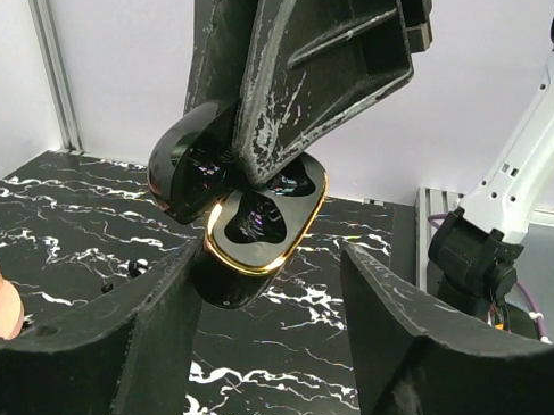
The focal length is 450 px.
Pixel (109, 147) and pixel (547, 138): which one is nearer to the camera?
That would be pixel (547, 138).
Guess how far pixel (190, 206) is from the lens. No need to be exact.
I'd estimate 11 cm.
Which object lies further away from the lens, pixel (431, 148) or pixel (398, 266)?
Probably pixel (431, 148).
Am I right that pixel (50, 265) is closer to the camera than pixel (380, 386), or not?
No
